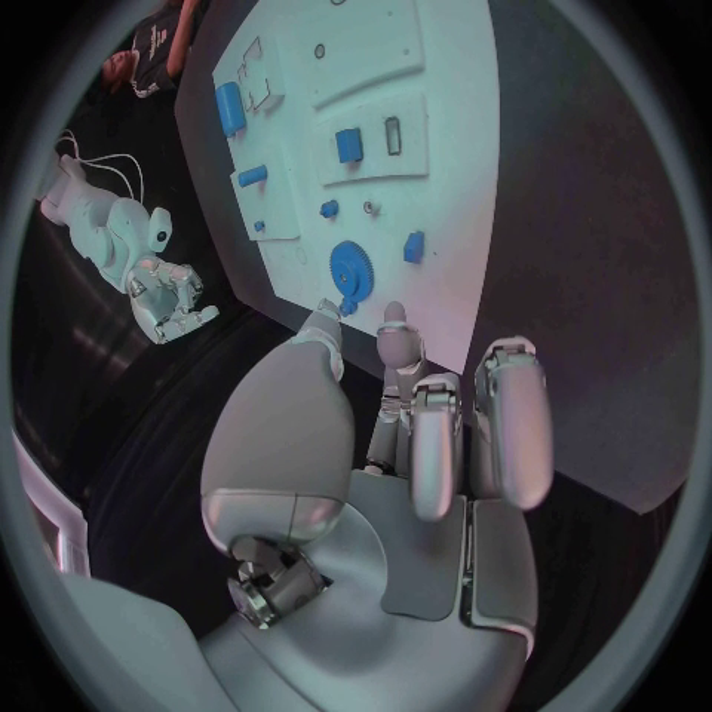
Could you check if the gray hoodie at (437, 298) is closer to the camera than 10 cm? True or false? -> This image doesn't seem to have a gray hoodie in it.
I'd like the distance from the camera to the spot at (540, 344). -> Depth: 13.6 cm.
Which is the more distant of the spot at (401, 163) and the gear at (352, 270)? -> My answer is the gear at (352, 270).
